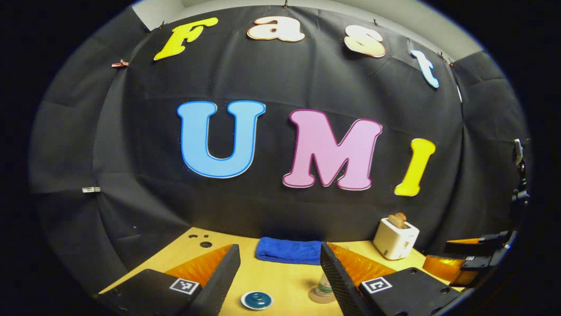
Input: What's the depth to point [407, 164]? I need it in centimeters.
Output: about 60.3cm
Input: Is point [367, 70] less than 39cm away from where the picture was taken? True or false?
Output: false
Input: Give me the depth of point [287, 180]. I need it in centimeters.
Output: about 63.3cm
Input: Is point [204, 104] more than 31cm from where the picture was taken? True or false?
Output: true
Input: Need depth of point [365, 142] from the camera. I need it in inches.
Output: about 23.3in
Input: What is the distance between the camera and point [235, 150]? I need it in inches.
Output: about 23.8in
